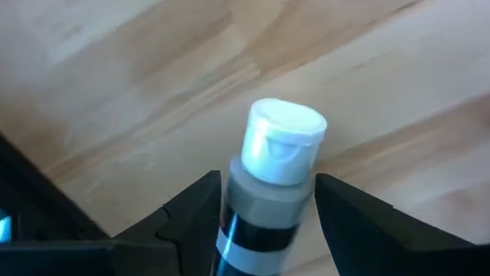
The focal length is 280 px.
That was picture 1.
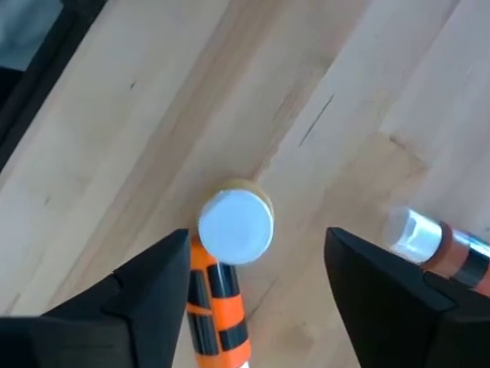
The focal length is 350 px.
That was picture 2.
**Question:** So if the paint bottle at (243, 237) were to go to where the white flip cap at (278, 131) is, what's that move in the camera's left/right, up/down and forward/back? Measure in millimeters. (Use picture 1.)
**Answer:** Right: 10 mm / up: 36 mm / back: 14 mm.

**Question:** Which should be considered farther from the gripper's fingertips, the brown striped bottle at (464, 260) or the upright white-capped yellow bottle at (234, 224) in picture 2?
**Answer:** The brown striped bottle.

